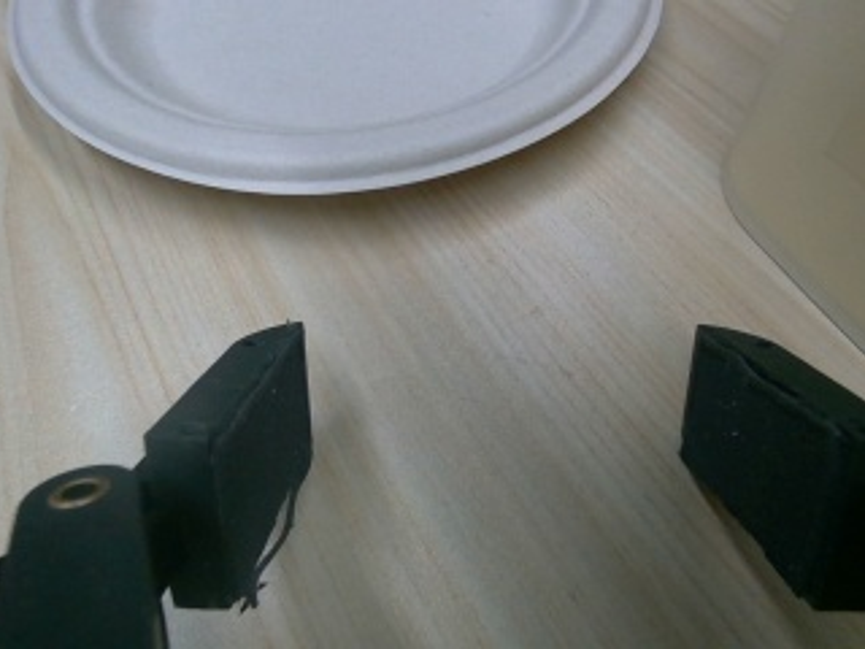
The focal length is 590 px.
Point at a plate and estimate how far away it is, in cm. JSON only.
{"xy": [247, 95], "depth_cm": 15.5}
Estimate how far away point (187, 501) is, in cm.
6.4
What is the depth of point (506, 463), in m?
0.105
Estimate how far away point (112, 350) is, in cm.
11.7
